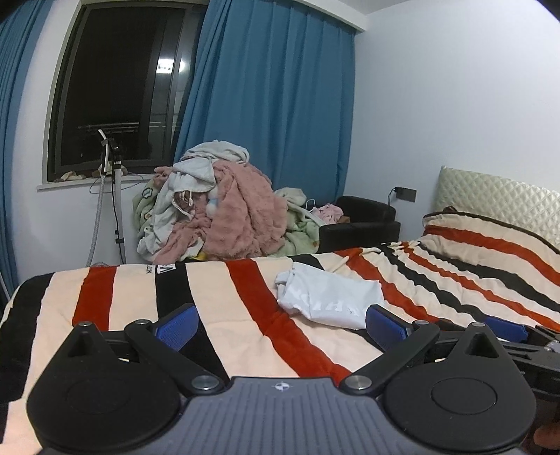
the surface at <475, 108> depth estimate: 4 feet
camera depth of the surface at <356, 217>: 7 feet
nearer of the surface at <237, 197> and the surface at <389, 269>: the surface at <389, 269>
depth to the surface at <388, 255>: 3 feet
